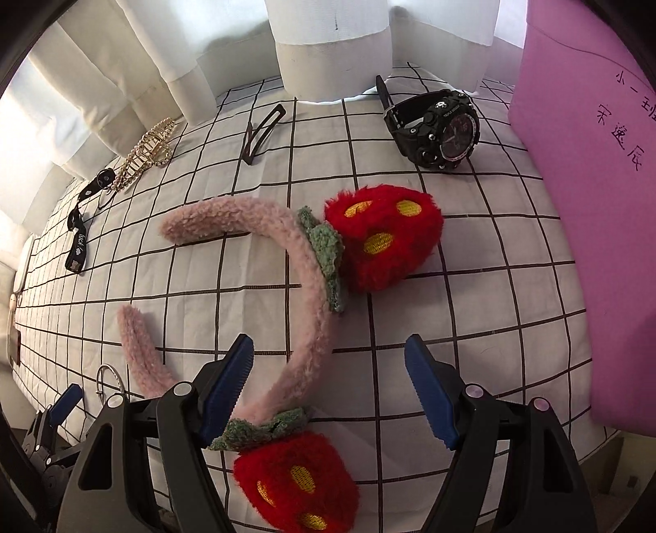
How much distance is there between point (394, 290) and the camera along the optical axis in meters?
0.141

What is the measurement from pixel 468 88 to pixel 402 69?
0.274 ft

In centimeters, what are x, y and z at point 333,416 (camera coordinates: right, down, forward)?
(0.2, 7.4, 12.2)

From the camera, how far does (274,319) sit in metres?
0.142

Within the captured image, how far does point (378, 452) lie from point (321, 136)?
0.744ft

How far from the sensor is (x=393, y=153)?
17.3 centimetres

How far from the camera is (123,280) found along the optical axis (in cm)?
17.0

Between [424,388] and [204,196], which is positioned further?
[204,196]

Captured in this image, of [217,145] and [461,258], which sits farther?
[217,145]

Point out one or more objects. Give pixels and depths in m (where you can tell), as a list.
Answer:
- fuzzy pink headband [305,282]: 0.118 m
- black watch [436,124]: 0.124 m
- brown hair clip [262,131]: 0.198 m
- pink bin [594,213]

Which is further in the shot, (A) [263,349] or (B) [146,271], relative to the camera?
(B) [146,271]

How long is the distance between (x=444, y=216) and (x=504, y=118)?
17.0 cm

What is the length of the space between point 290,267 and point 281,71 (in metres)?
0.204

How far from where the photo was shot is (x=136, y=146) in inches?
7.45

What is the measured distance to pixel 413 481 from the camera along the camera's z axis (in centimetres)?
10.1

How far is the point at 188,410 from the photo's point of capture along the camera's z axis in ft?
0.201

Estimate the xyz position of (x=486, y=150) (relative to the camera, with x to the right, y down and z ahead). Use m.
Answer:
(0.134, -0.109, 0.166)

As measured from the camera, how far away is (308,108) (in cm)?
20.3
